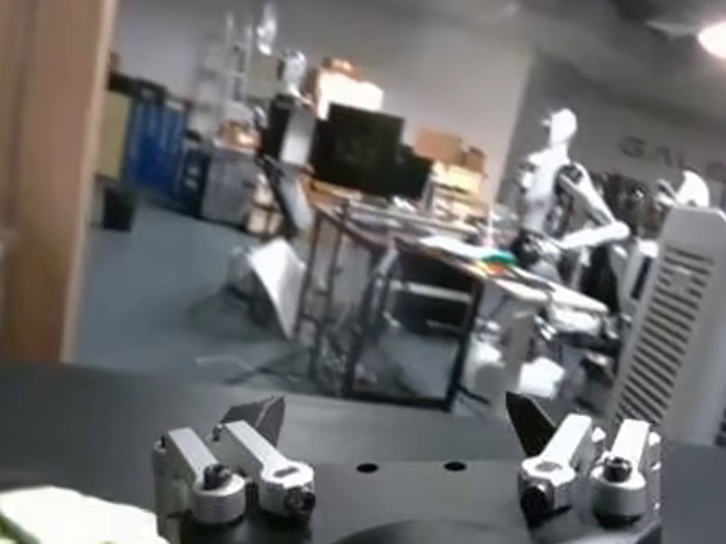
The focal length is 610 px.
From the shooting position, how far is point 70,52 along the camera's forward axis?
1011 millimetres

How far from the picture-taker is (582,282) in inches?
112.85

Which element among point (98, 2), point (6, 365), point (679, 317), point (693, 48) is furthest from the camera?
point (693, 48)

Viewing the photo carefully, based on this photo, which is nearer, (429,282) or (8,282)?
(8,282)

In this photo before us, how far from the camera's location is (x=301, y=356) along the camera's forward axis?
117.62 inches

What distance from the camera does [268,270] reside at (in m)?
3.323

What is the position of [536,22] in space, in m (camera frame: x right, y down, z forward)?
(2.028, -2.912, 6.936)

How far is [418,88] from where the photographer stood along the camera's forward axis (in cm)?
714.4

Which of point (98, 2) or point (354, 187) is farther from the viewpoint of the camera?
point (354, 187)

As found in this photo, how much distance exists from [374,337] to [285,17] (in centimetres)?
487.6

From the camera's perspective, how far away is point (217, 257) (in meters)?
4.849

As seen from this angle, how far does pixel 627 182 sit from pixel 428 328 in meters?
4.250

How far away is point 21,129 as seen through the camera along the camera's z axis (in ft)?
4.234

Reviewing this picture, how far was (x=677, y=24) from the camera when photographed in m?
6.631

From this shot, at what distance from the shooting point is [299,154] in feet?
10.186

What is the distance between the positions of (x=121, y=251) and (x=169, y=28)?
155.31 inches

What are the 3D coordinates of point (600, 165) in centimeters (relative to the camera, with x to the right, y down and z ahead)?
(284.3, -127.2, 711.7)

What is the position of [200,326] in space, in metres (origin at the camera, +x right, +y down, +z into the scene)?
(-0.849, 0.287, 3.181)

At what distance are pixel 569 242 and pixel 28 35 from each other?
7.403 ft

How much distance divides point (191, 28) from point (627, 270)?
6479mm

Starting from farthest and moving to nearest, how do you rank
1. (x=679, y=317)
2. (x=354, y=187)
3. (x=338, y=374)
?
(x=338, y=374), (x=354, y=187), (x=679, y=317)

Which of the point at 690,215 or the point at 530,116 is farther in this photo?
the point at 530,116

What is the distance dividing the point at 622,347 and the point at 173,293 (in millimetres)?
2676
